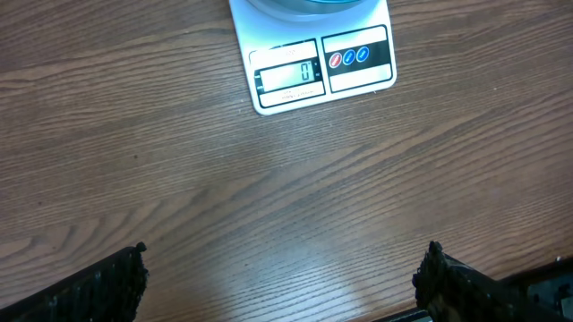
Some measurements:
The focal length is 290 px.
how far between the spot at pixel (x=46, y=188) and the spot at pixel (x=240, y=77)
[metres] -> Roughly 0.228 meters.
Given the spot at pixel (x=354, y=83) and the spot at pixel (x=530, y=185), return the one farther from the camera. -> That's the spot at pixel (x=530, y=185).
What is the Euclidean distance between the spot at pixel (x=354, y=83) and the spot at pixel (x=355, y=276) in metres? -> About 0.217 meters, straight-line.
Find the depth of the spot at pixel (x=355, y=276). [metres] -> The camera is 0.336 meters from the spot at pixel (x=355, y=276).
